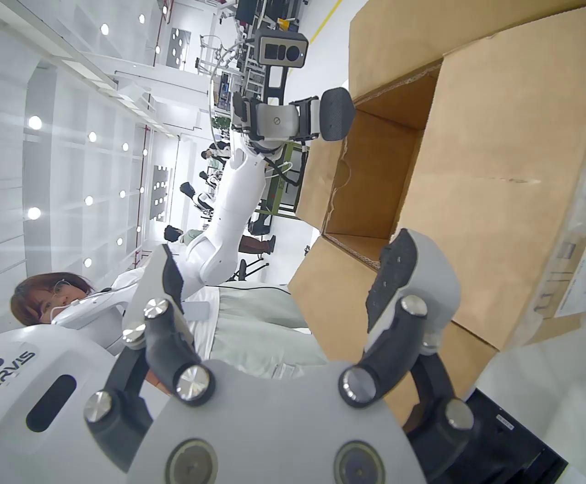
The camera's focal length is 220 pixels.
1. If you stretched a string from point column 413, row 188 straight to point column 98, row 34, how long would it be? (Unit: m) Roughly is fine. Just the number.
6.43
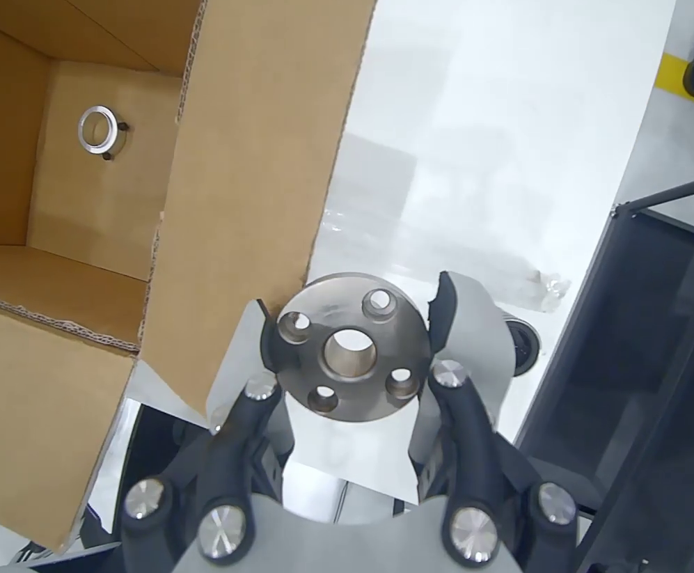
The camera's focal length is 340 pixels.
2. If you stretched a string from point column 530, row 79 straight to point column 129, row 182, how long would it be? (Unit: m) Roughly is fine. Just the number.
0.42
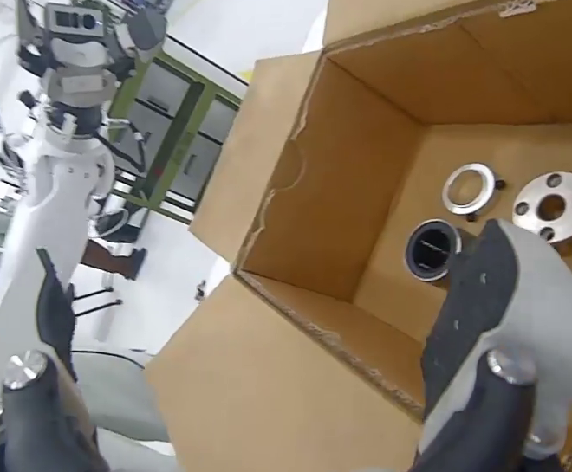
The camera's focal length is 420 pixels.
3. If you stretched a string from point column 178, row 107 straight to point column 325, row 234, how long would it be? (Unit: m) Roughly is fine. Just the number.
1.61
